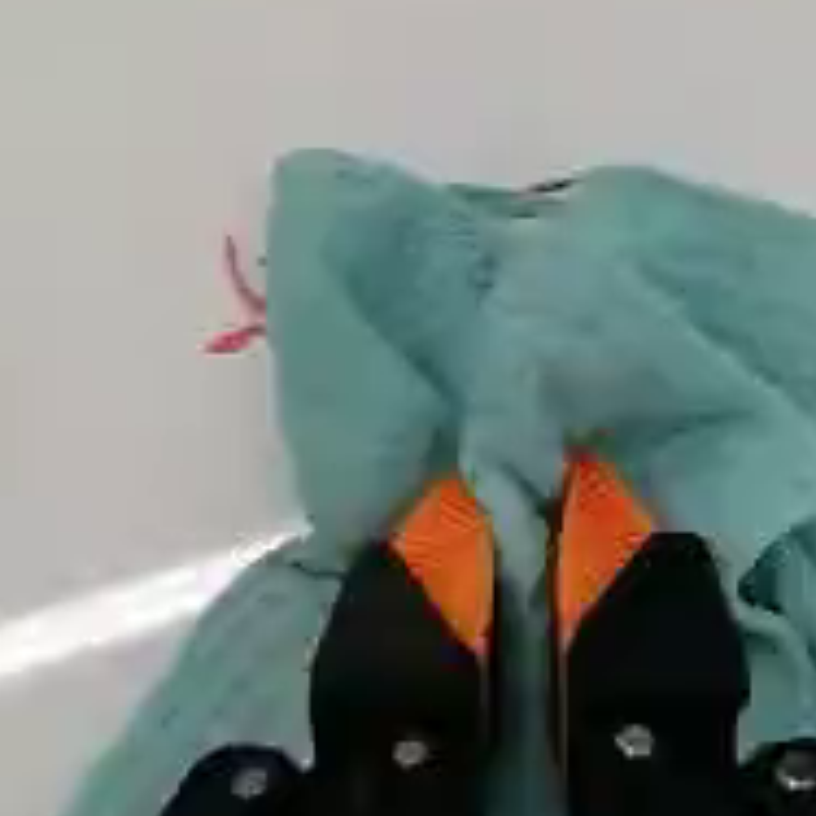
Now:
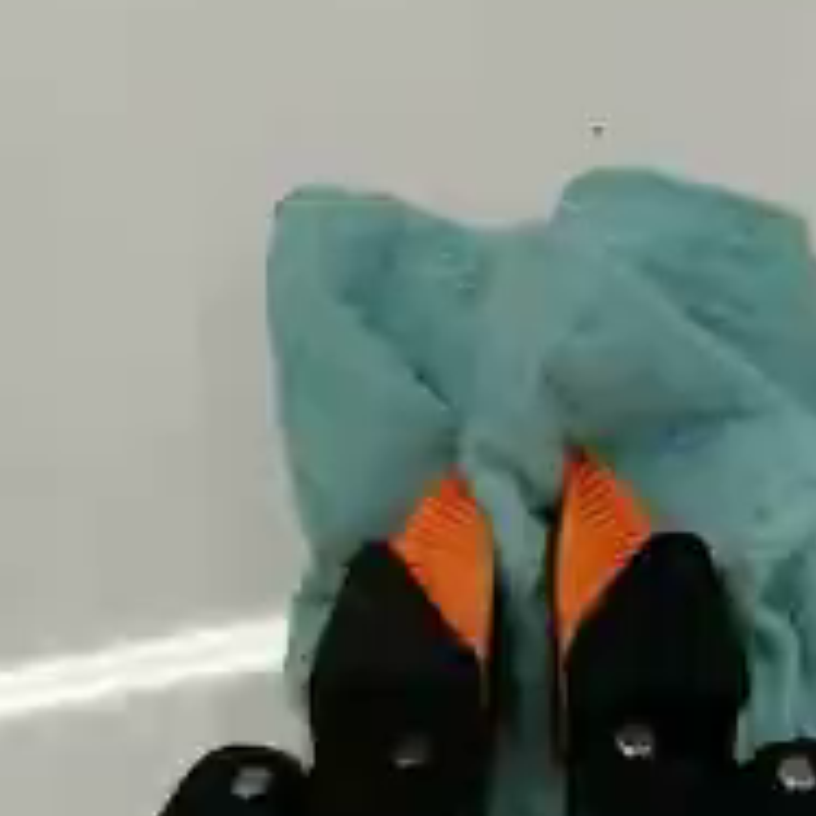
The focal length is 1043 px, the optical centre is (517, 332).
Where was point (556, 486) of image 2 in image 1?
moved
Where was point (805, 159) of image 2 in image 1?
out of view
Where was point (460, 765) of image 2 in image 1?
on the gripper
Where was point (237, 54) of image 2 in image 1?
out of view
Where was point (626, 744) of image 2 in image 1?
on the gripper
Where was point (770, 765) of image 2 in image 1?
on the gripper
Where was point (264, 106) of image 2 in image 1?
out of view
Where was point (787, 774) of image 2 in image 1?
on the gripper
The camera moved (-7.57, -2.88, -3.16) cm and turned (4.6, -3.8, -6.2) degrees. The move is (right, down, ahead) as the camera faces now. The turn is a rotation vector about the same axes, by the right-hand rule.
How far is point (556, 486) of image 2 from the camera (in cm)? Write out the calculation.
Match in image 1: it moved, so can't triangulate
Depth by eye ~ 17.5 cm
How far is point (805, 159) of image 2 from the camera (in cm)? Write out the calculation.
Match in image 1: out of view, so can't triangulate
Depth by eye ~ 31.4 cm
